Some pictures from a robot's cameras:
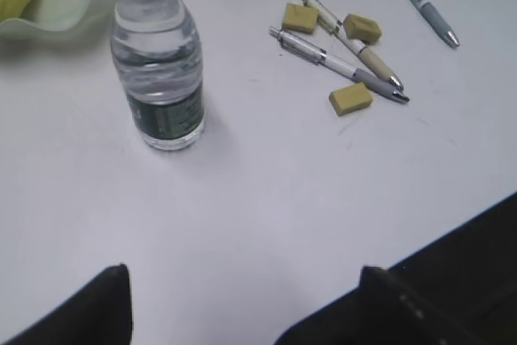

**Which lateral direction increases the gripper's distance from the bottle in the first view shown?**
Right

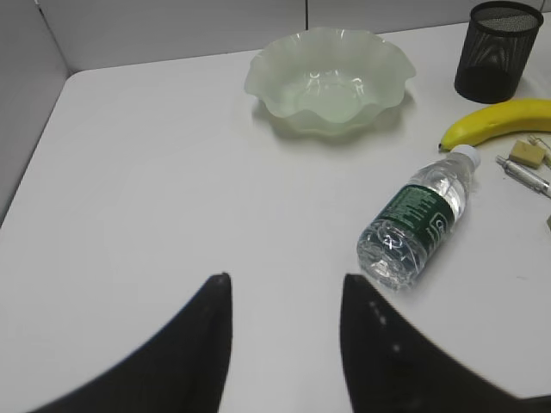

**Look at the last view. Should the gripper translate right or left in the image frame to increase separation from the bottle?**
Left

